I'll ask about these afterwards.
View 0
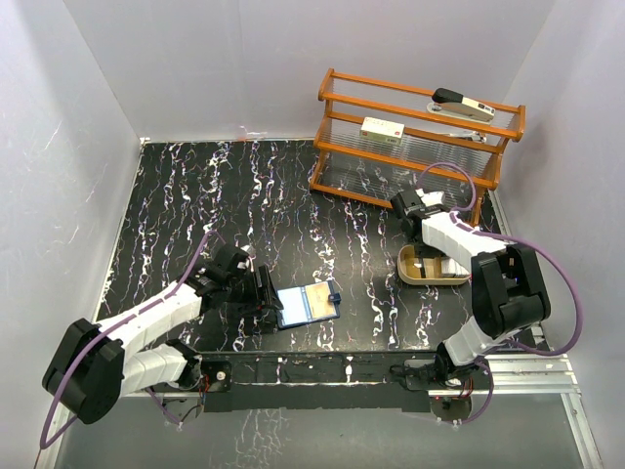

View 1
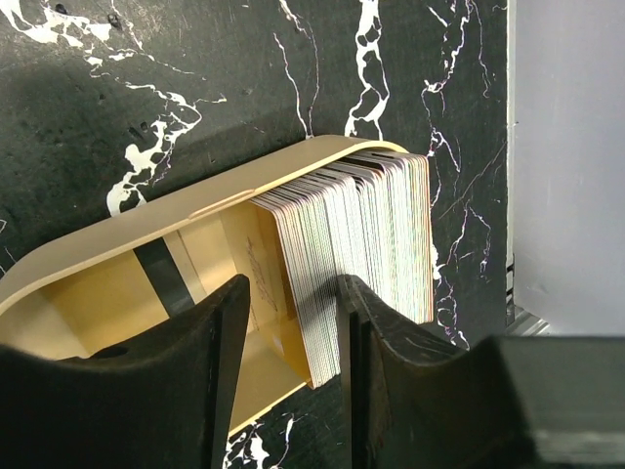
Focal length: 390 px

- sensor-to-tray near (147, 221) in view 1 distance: 13.4 cm
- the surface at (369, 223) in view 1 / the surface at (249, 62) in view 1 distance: 8.7 cm
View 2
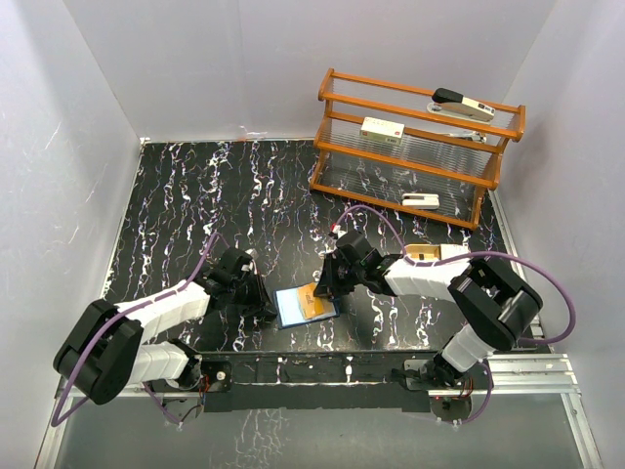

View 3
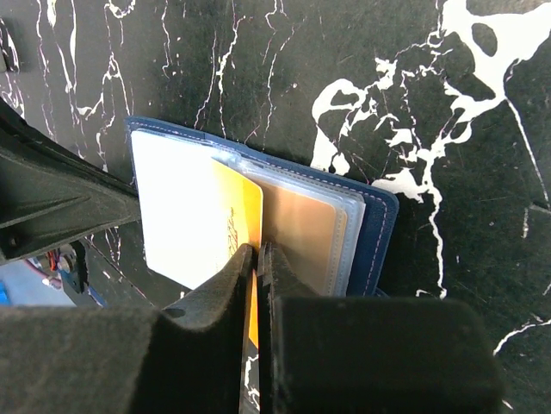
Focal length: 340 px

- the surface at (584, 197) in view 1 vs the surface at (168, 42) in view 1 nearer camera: the surface at (168, 42) in view 1
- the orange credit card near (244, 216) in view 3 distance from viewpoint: 15.4 cm
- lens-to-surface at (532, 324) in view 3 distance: 11.0 cm
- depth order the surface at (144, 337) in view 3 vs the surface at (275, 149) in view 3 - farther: the surface at (275, 149) in view 3
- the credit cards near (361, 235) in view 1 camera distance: 14.8 cm
